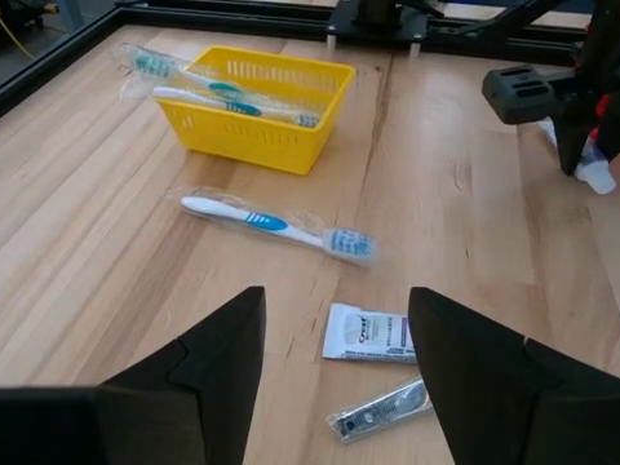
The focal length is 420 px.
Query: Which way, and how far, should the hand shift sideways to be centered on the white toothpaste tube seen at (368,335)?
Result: 3.0 cm to the right
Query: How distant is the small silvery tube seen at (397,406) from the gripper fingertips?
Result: 14.3 cm
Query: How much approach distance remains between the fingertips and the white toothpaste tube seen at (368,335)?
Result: 12.1 cm
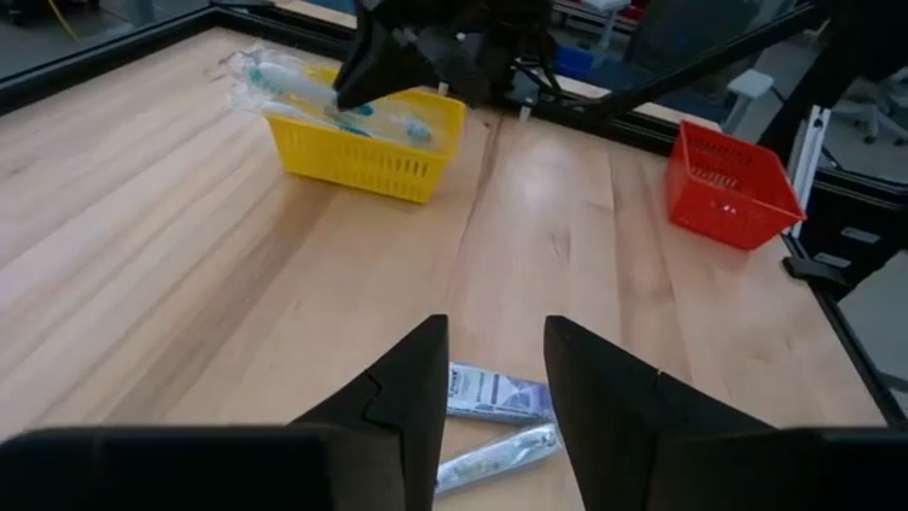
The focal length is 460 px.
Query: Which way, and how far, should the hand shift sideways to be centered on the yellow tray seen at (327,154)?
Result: 11.6 cm to the left
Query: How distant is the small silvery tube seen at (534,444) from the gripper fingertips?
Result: 16.2 cm
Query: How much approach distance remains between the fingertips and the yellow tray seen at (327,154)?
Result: 27.6 cm
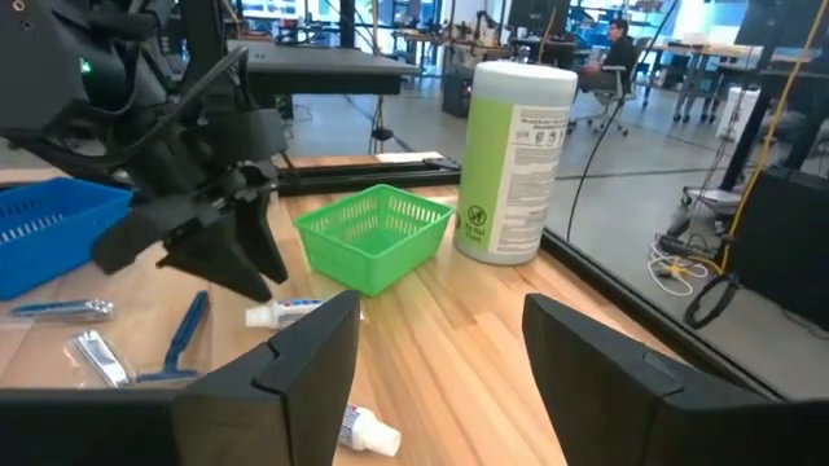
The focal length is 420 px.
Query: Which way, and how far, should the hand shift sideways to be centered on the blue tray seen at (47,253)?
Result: 33.9 cm to the left
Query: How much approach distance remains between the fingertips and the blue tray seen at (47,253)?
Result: 25.0 cm
